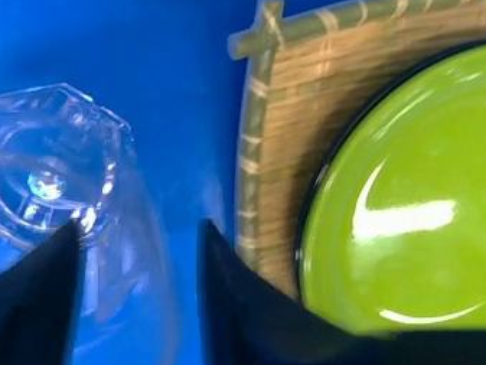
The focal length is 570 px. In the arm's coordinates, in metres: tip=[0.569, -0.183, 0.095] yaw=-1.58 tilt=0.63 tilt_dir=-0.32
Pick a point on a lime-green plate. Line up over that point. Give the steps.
Lime-green plate: at (466, 209)
Going straight down, the gripper lands at: (108, 159)
Gap right in the picture ~ 0.146 m
Gap up in the picture ~ -0.028 m
Picture right, in the arm's axes = (cos(yaw), sin(yaw)) = (cos(-1.58), sin(-1.58)) = (-0.009, -1.000)
Picture up, in the arm's axes = (-sin(yaw), cos(yaw)) = (1.000, -0.009)
Move = gap right * picture right + gap up * picture up = 0.146 * (-0.009, -1.000) + (-0.028) * (1.000, -0.009) = (-0.029, -0.146) m
Goal = tip + move = (0.569, -0.183) + (-0.029, -0.146) = (0.540, -0.329) m
Distance to move = sqrt((-0.029)**2 + (-0.146)**2) = 0.149 m
Already lined up (within 0.02 m)? 0.149 >= 0.02, so no
